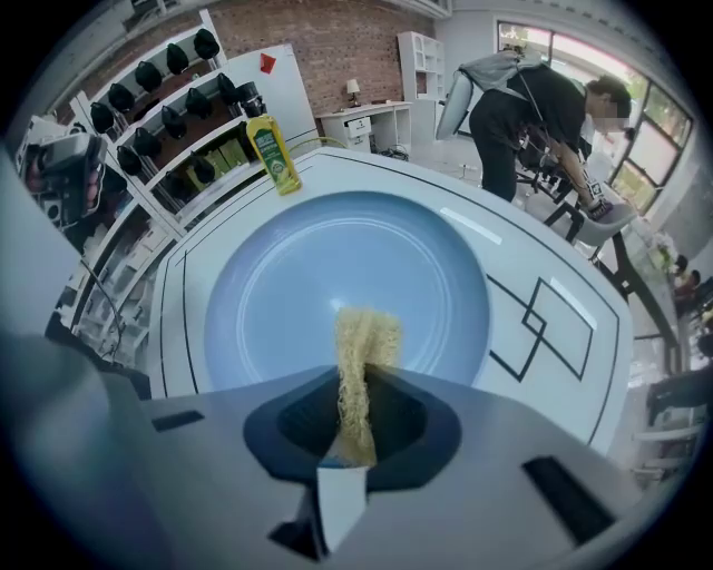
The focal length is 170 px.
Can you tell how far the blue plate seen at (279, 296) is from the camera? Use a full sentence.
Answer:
From where the picture was taken, the blue plate seen at (279, 296) is about 17 centimetres away.
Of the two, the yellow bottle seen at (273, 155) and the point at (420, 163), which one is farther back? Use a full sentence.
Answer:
Between the point at (420, 163) and the yellow bottle seen at (273, 155), the one that lies farther from the camera is the point at (420, 163).
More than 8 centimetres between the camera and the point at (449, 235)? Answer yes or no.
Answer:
Yes
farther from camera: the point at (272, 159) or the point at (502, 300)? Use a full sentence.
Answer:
Out of the point at (272, 159) and the point at (502, 300), the one further from the camera is the point at (272, 159).
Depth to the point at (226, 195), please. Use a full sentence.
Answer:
The point at (226, 195) lies at roughly 150 centimetres from the camera.
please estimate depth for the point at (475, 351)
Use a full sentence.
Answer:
The camera sees the point at (475, 351) at a depth of 10 centimetres.
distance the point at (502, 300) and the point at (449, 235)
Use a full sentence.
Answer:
The point at (449, 235) lies at a distance from the point at (502, 300) of about 8 centimetres.
